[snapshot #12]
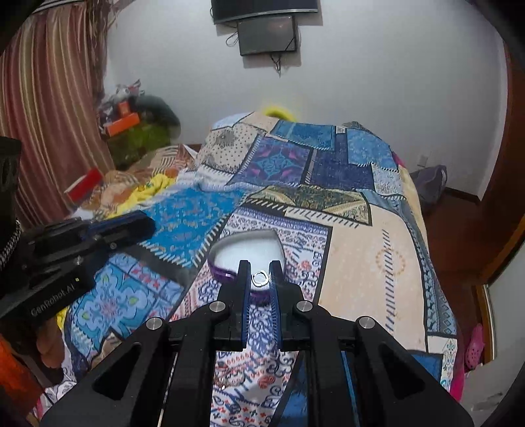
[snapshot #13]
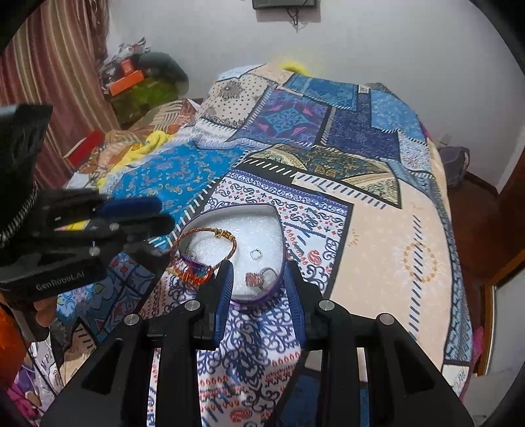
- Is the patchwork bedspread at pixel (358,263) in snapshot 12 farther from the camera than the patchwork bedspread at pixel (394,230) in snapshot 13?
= yes
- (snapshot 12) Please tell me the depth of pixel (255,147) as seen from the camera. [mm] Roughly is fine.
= 661
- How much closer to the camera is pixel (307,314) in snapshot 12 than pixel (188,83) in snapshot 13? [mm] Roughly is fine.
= 1331
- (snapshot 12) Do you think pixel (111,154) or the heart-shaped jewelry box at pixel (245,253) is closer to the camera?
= heart-shaped jewelry box at pixel (245,253)
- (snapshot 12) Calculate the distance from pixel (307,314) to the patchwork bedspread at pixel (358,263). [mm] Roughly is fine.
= 232
